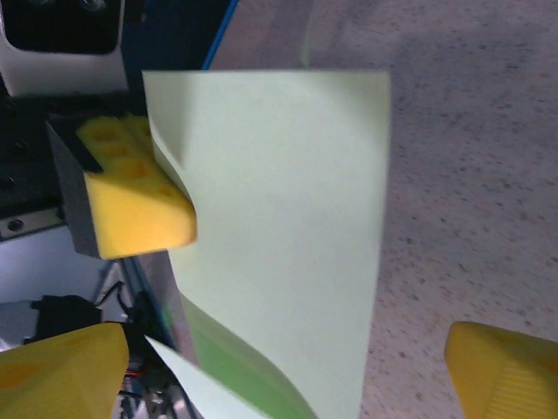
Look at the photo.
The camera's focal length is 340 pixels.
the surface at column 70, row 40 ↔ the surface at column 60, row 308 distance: 36.2 cm
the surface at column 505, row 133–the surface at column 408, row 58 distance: 11.3 cm
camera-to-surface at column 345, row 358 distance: 8.6 cm
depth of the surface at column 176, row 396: 39.3 cm
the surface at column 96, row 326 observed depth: 8.7 cm
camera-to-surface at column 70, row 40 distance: 13.8 cm
